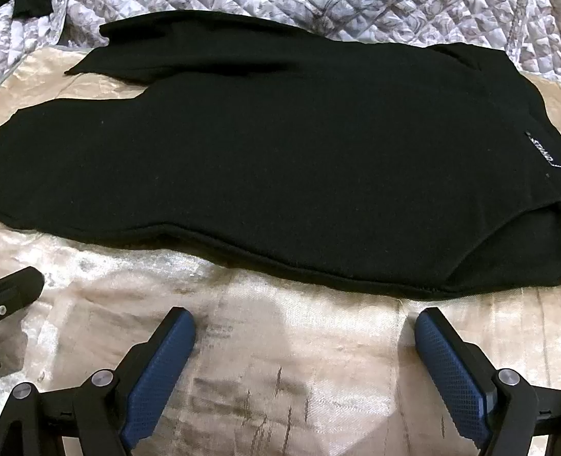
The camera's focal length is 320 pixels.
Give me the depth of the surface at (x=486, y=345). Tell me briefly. That's 96 millimeters.
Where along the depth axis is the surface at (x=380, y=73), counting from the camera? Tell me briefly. Close to 239 millimeters.
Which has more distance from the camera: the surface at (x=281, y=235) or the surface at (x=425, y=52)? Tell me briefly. I'd go with the surface at (x=425, y=52).
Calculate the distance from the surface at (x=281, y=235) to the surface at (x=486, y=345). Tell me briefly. The distance is about 93 millimeters.
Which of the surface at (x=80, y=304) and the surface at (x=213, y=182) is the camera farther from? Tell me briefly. The surface at (x=213, y=182) is deeper.
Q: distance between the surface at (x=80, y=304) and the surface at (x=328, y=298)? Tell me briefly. About 111 millimeters, straight-line.
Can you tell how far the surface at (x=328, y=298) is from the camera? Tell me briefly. Approximately 117 millimeters.
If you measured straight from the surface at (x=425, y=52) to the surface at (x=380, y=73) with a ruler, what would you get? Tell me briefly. Around 103 millimeters, point to point.
